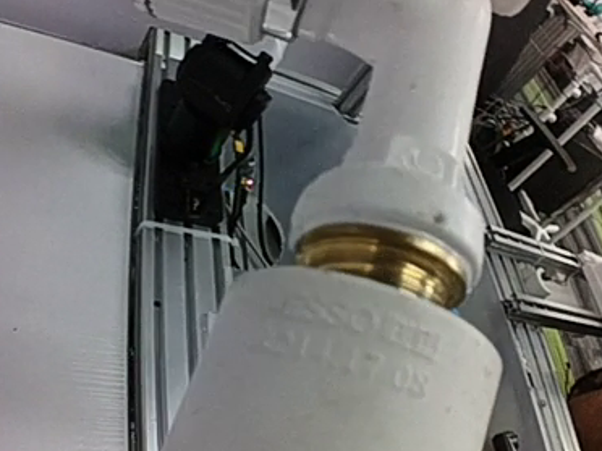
The distance between the camera and point (x=31, y=240) comes out to 44.2 centimeters.
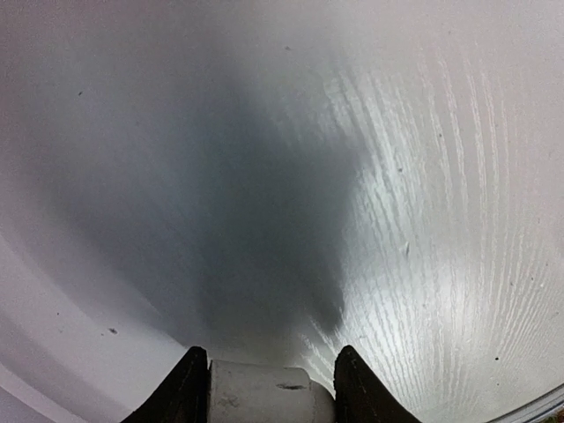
The distance between the camera and point (x=298, y=236) comes out to 7.2 centimeters.
